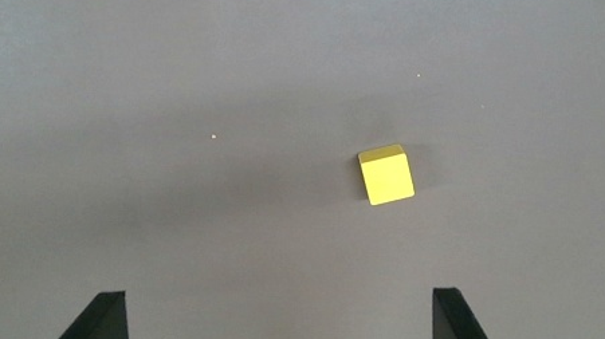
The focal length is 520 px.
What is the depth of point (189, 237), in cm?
62.6
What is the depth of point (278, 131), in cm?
60.1
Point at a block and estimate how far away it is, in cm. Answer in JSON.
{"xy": [387, 176], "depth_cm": 55.7}
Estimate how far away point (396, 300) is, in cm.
63.2
